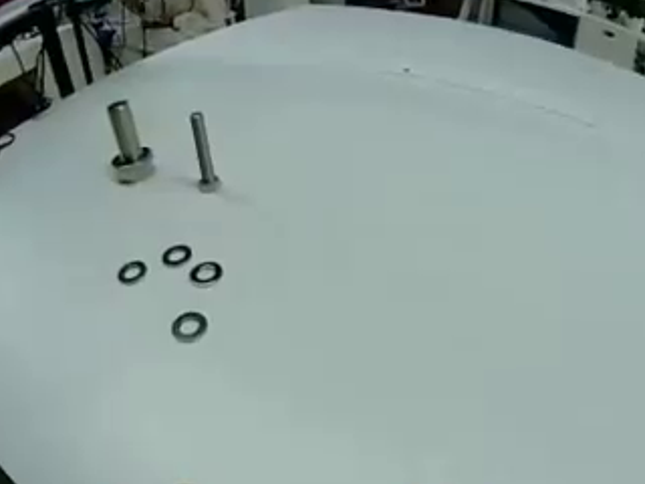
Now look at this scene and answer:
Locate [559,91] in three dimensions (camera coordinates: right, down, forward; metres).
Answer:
(0.347, -0.231, 0.529)

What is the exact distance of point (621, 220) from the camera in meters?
0.284

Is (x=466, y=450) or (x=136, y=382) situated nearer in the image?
(x=466, y=450)

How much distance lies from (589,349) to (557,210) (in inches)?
5.12

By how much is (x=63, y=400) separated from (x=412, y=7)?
4883mm

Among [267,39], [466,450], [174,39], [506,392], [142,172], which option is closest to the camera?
[466,450]

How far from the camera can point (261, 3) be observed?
122.96 inches

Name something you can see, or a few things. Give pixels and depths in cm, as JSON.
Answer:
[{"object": "white tabletop", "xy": [460, 249], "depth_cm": 25.2}, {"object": "slim threaded stud", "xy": [204, 150], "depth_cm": 29.2}]

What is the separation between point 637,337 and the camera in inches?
7.70

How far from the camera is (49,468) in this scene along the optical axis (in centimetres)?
14.1

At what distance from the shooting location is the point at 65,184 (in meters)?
0.339

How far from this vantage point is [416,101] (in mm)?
443

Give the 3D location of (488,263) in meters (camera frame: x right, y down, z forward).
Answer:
(0.100, 0.010, 0.242)

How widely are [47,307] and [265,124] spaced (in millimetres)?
261

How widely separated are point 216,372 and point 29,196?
0.291 metres

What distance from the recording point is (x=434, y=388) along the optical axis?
17.8 centimetres

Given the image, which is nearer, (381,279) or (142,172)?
(381,279)

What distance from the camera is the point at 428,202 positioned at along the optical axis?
0.290 metres
